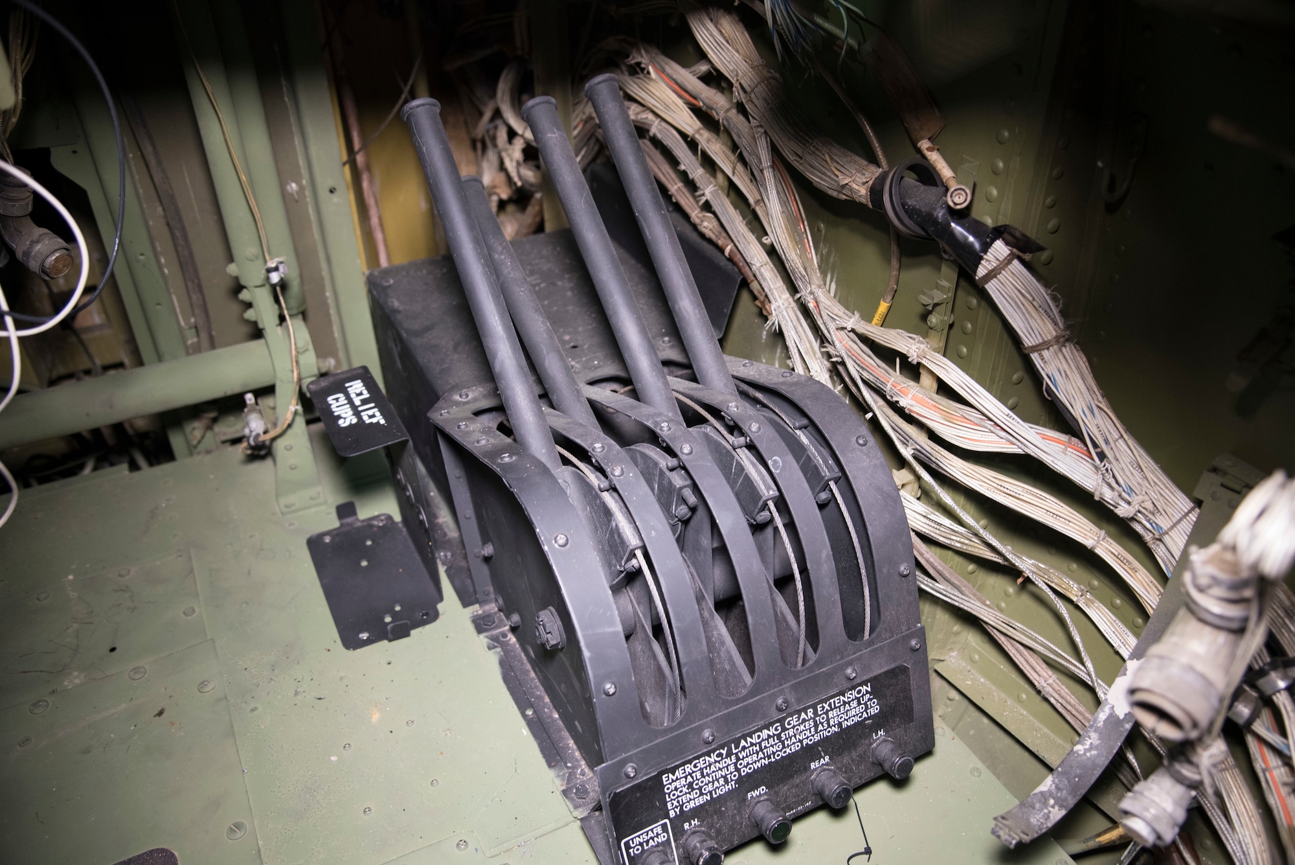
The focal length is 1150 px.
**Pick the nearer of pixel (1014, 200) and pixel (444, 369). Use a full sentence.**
Between pixel (1014, 200) and pixel (444, 369), the one closer to the camera is pixel (1014, 200).

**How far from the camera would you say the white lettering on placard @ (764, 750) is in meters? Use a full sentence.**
The distance between the lens and the white lettering on placard @ (764, 750) is 0.808m.

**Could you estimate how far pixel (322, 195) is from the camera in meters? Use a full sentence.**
The distance from the camera to pixel (322, 195) comes out to 1.159m.

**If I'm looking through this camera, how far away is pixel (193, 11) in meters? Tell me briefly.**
Pixel (193, 11) is at a depth of 0.964m.

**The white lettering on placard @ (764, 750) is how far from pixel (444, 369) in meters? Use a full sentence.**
The estimated distance from the white lettering on placard @ (764, 750) to pixel (444, 369) is 0.439m.

